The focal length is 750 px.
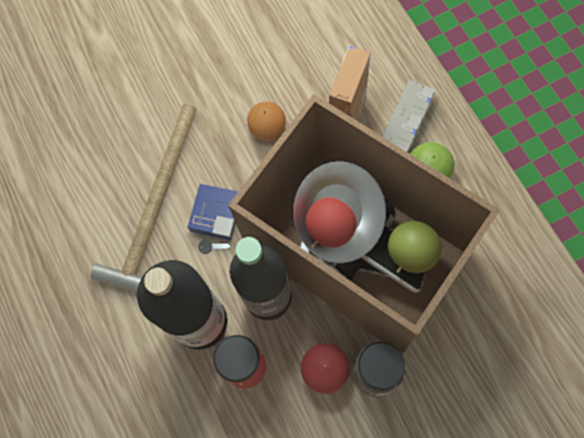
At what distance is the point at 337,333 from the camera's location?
1.171m

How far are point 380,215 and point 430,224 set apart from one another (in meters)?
0.118

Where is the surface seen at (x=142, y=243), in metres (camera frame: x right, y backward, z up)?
(-0.241, -1.203, -0.039)

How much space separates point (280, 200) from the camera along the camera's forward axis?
120.4cm

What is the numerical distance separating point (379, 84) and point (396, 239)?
332 millimetres

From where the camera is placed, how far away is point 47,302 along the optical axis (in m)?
1.207

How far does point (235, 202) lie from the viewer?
39.69 inches

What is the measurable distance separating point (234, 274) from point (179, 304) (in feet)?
0.321

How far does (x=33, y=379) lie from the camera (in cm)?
117.3

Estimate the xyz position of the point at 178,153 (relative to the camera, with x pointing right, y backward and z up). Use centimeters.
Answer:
(-19.0, -125.0, 10.9)

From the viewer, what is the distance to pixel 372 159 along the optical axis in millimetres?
1097

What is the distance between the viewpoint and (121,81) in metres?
1.316

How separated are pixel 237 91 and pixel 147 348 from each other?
1.516 feet

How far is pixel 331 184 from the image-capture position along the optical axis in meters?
1.085

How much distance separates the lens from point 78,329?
119.2 centimetres

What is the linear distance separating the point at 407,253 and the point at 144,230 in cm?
42.6

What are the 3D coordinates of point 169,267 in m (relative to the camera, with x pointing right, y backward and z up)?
(-0.154, -0.940, -0.060)

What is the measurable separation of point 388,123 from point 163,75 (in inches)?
15.87
